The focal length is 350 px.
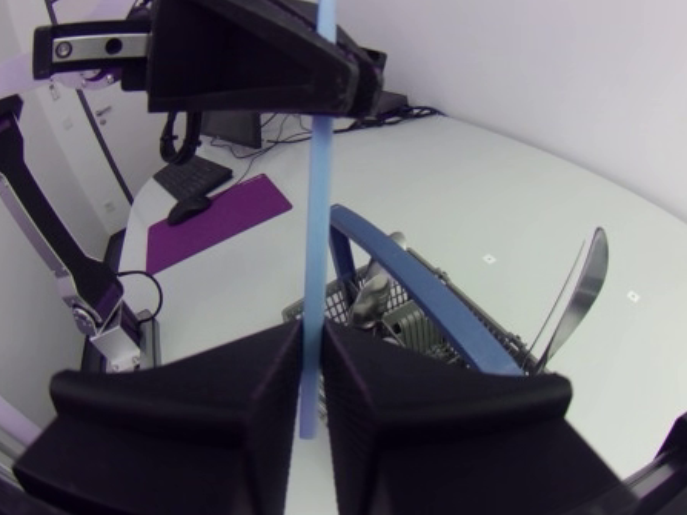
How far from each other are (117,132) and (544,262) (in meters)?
2.90

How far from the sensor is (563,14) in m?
0.46

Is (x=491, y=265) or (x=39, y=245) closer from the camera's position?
(x=39, y=245)

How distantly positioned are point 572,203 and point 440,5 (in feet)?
2.02

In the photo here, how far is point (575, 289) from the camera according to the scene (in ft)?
0.57

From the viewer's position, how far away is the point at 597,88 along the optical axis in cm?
49.1

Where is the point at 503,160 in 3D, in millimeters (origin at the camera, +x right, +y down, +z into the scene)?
(359, -208, 699)

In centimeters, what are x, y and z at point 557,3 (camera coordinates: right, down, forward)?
(43.6, -48.1, 45.1)

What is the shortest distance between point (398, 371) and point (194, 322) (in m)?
0.53

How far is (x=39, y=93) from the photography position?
171.4 centimetres

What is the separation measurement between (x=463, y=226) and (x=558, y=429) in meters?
0.55

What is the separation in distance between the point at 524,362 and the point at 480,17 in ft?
2.58

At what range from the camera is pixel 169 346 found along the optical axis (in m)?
0.49

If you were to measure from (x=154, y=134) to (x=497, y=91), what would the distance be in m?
2.53

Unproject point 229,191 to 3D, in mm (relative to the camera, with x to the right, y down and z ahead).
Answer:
(-300, -173, 877)

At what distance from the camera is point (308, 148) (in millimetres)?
997

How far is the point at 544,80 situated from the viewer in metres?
0.60

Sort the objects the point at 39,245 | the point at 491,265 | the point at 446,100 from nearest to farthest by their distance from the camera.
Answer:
the point at 39,245 < the point at 491,265 < the point at 446,100

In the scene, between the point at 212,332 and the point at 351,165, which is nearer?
the point at 212,332

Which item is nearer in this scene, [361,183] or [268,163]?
[361,183]

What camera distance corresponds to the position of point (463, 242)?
0.53 metres

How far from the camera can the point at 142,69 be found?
104 mm

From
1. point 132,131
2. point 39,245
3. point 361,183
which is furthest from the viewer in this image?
point 132,131
